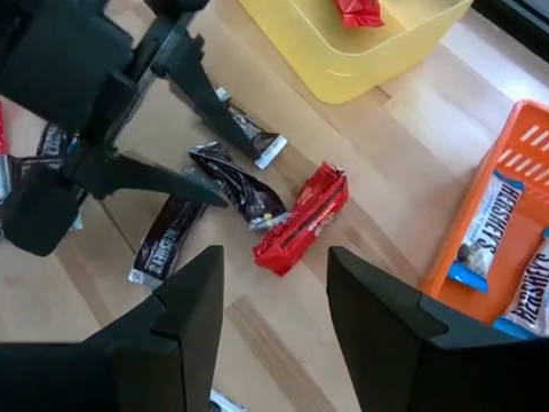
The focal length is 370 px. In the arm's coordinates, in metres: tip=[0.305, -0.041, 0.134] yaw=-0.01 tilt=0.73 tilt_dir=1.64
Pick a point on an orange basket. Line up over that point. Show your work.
Orange basket: pixel (525, 252)
Going straight down, the gripper lands at: (280, 312)
Error right in the image ≈ 0.169 m
Error up in the image ≈ 0.040 m
Image right, in the arm's axes = (cos(yaw), sin(yaw)) = (cos(-0.01), sin(-0.01)) = (1.000, -0.010)
Image up, in the arm's axes = (-sin(yaw), cos(yaw)) = (0.010, 1.000)
Move = error right × image right + error up × image up = 0.169 × (1.000, -0.010) + 0.040 × (0.010, 1.000) = (0.169, 0.038) m
New position = tip + move = (0.305, -0.041) + (0.169, 0.038) = (0.474, -0.003) m
Length of the move = √(0.169² + 0.038²) = 0.173 m
Lined up before the move (within 0.02 m)? 0.173 ≥ 0.02, so no
